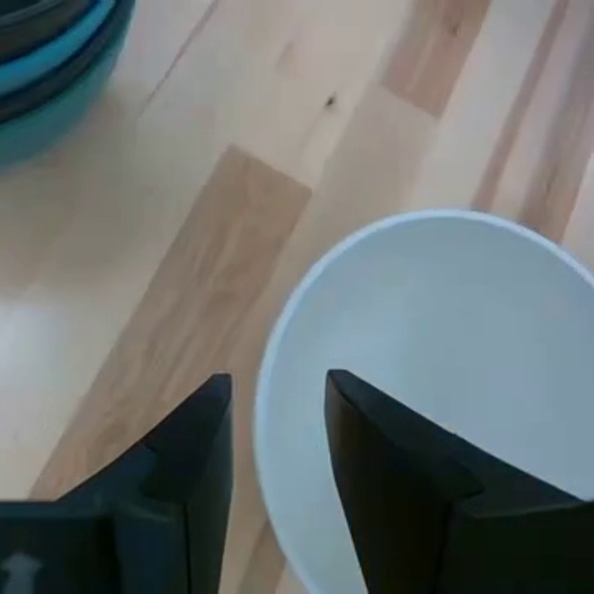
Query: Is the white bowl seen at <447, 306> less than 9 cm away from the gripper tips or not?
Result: no
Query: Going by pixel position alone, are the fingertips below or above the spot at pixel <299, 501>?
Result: above
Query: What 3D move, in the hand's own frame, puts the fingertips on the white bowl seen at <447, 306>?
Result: right by 8.0 cm; down by 2.1 cm; forward by 11.0 cm
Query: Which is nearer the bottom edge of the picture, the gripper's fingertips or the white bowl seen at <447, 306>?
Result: the gripper's fingertips
